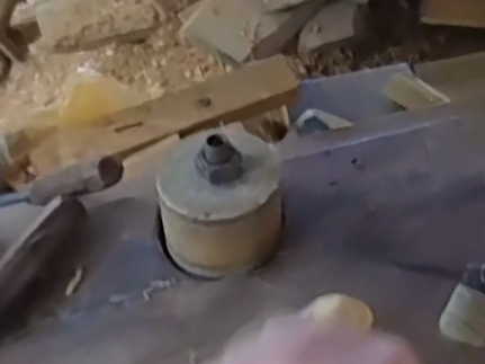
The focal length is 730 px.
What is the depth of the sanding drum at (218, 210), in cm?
61.4
